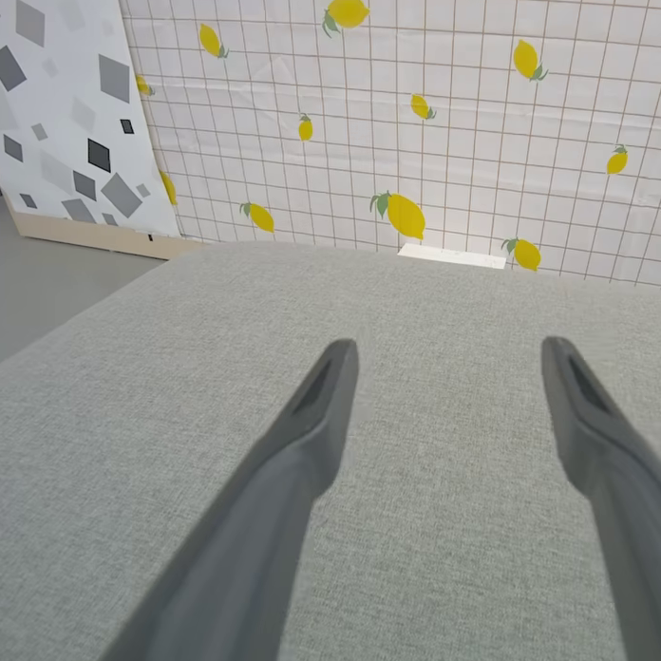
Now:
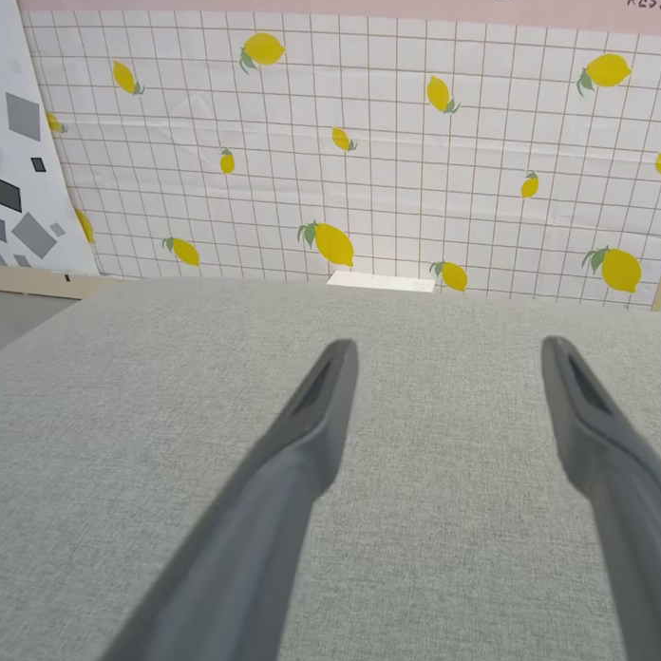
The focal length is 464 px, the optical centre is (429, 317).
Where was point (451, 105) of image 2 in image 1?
[539, 72]
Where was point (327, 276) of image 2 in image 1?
[396, 248]
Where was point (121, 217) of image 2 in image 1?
[201, 180]
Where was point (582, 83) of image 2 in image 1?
out of view
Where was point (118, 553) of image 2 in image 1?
hidden
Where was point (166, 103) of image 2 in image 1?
[249, 67]
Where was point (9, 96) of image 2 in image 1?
[101, 58]
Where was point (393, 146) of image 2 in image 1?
[473, 115]
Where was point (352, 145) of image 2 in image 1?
[431, 114]
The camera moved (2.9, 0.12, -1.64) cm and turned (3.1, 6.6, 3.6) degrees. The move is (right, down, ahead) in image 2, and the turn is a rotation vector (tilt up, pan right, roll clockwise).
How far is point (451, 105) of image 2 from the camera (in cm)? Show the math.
Match in image 1: (539, 72)
Lens distortion: small
With the camera's turn undone = (539, 72) rotated by (-3.1, -6.6, -3.6) degrees = (468, 103)
Disparity in x = 468 − 451 = 17 px
Pixels from centre = 468 − 429 = 39 px
Depth = (focal length × move right − pixels from centre × move ahead) / disparity = (464 × 2.9 − 39 × (-1.64)) / 17 = (1345.6 − (-63.96)) / 17 = 1409.56 / 17 = 82.9 cm
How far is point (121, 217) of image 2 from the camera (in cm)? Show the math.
Match in image 1: (201, 180)
Lens distortion: small
With the camera's turn undone = (201, 180) rotated by (-3.1, -6.6, -3.6) degrees = (126, 216)
Disparity in x = 126 − 121 = 5 px, too small to triangulate
Depth ≈ 100.8 cm
